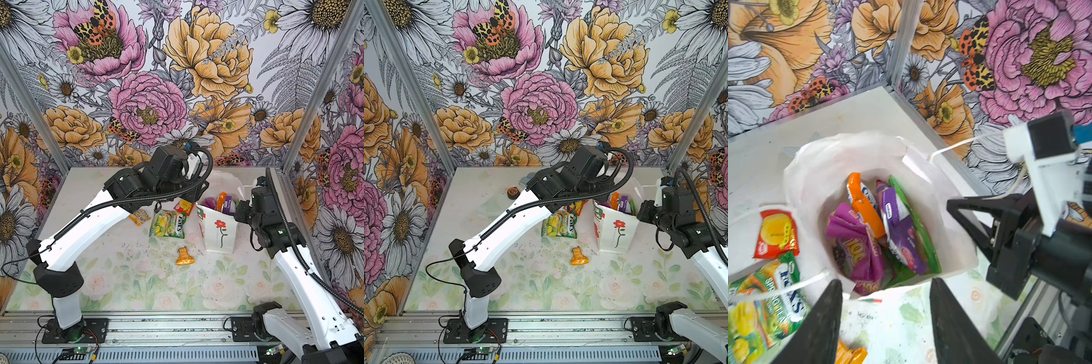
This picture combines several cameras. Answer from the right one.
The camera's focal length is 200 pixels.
Input: How far does the hand need to go straight ahead to be even with the crumpled magenta packet located at [855, 248]? Tell me briefly.
Output: Approx. 19.8 cm.
Input: my fingertips and the purple packet located at [898, 229]: how far apart? Tell me briefly.
Output: About 23.7 cm from the purple packet located at [898, 229].
Input: Forward gap along the gripper's axis between gripper tips and the green packet located at [920, 229]? Tell me briefly.
Output: Something like 21.0 cm.
Input: How should I move, left or right, to get my gripper in line with the orange packet located at [864, 205]? Tell me briefly.
Output: Left for the orange packet located at [864, 205].
Input: The green packet located at [920, 229] left of the gripper? Return a boolean.
Output: False
Input: What's the depth of the orange packet located at [864, 205] in this frame? Tell me briefly.
Output: About 36.1 cm.
Input: Is the crumpled magenta packet located at [855, 248] to the gripper's left or to its right? Tell me briefly.
Output: Looks like left.
